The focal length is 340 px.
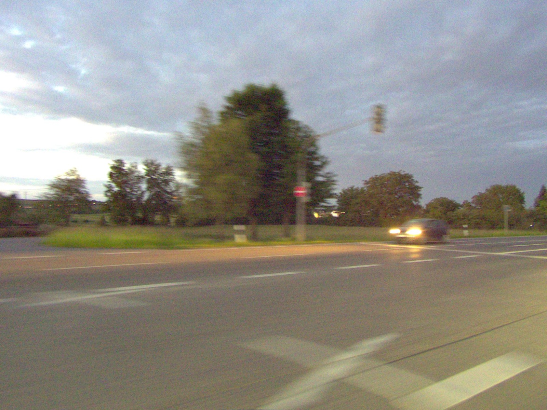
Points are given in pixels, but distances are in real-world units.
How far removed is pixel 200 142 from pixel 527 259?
1791 cm

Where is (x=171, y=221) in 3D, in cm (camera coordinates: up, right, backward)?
(-353, -2348, -7646)

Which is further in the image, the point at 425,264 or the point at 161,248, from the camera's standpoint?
the point at 161,248

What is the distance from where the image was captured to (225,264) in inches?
382

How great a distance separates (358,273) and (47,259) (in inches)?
372

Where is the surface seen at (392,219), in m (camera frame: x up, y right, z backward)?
(-3.27, 27.84, -80.16)

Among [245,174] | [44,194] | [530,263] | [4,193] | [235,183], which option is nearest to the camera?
[530,263]

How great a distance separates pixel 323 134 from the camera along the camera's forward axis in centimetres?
1856

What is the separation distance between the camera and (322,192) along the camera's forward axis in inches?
966

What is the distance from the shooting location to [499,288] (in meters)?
6.72

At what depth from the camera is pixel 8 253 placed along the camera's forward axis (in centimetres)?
1176

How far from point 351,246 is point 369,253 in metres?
3.44

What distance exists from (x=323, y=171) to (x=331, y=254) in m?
13.6

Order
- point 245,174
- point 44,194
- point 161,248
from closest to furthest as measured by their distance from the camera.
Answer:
point 161,248 → point 245,174 → point 44,194

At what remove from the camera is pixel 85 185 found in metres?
61.7

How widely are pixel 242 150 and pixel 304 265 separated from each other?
13.0 metres

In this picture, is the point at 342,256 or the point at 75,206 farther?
the point at 75,206

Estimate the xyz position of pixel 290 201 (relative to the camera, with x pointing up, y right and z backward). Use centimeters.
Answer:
(24, 126, -2573)

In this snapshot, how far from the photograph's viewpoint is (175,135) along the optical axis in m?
20.9

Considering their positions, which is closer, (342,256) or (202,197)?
(342,256)

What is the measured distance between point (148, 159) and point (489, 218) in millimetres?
70784

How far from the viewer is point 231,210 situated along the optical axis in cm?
2613

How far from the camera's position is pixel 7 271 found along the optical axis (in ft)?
26.3
